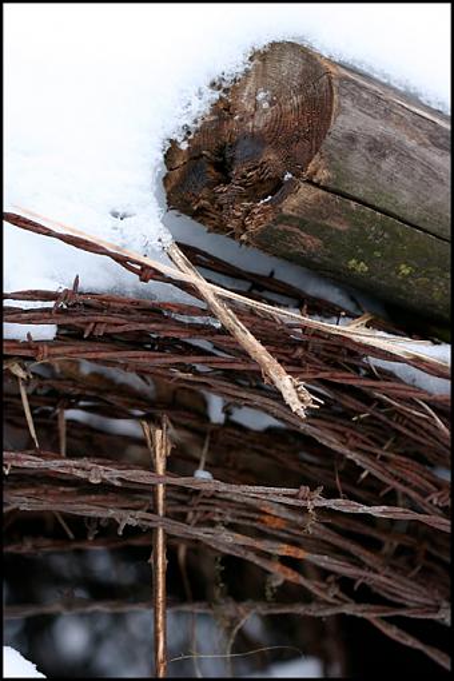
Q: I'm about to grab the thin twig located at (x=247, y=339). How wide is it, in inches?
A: 0.3
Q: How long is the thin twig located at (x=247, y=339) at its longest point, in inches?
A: 4.2
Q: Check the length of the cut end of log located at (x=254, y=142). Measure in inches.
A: 4.4
